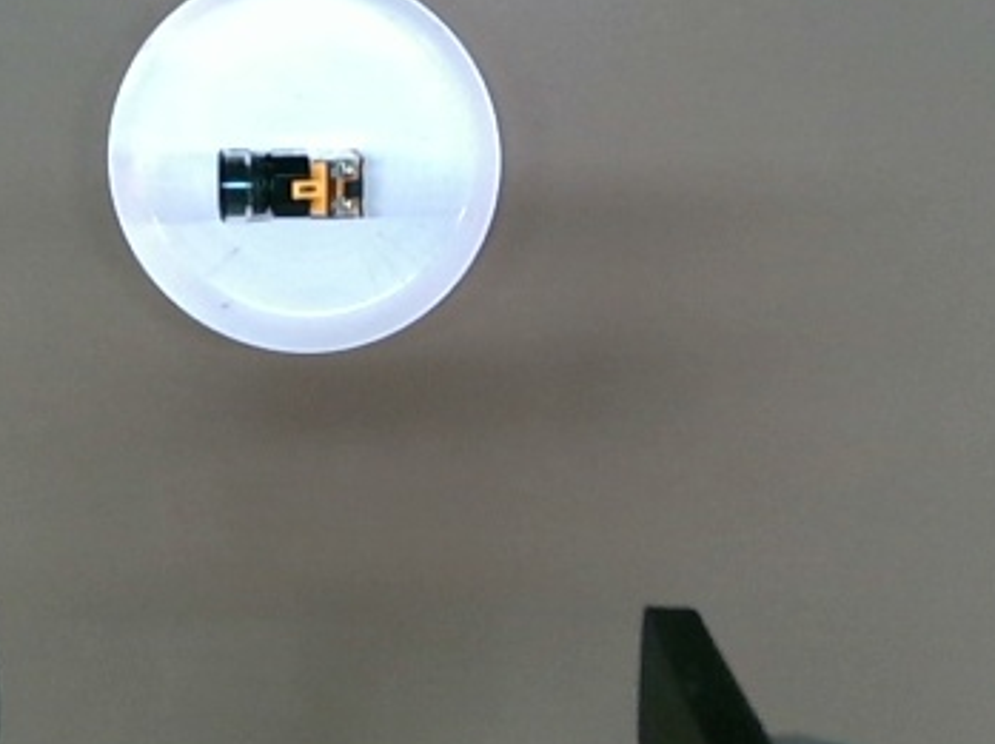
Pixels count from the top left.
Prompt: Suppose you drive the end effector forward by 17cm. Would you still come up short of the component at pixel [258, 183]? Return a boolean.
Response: true

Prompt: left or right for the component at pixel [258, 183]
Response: left

